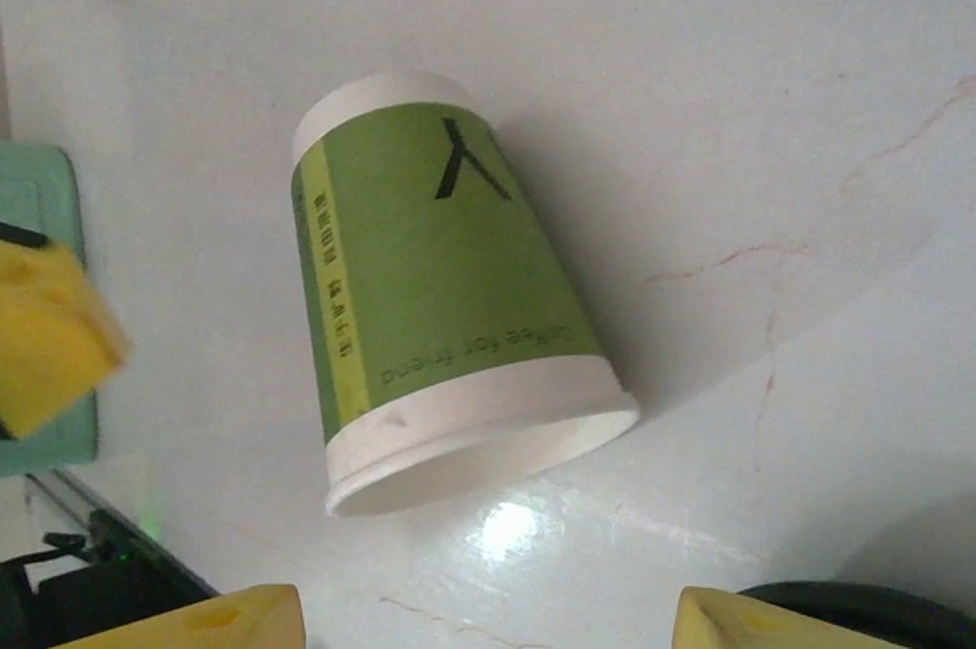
**Question:** If a scanner swept across the photo starting from its right edge, which would it reach first, the cup or the black round lid? Answer in JSON.
**Answer:** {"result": "the black round lid"}

**Question:** In an unmirrored copy of the camera image, which side of the cup would the black round lid appear on: right or left? Answer in JSON.
**Answer:** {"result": "right"}

**Question:** Would a line sliding down from the top of the photo reach the cup before the black round lid? Answer in JSON.
**Answer:** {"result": "yes"}

